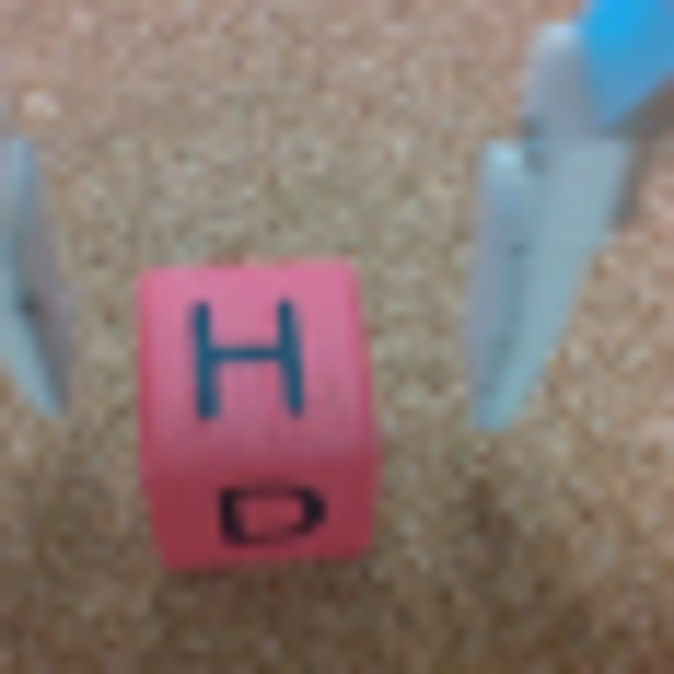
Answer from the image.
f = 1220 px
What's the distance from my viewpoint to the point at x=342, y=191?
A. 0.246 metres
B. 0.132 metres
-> A.
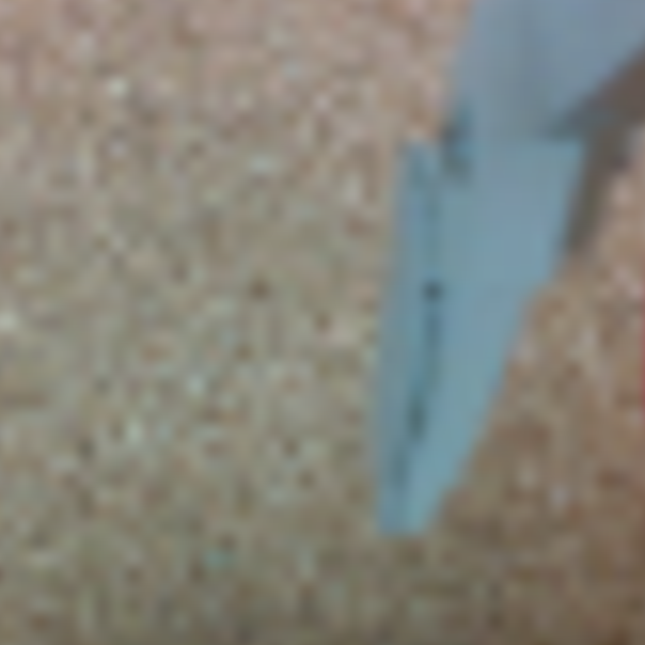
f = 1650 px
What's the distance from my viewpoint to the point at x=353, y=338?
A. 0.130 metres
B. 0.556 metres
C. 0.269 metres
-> C.
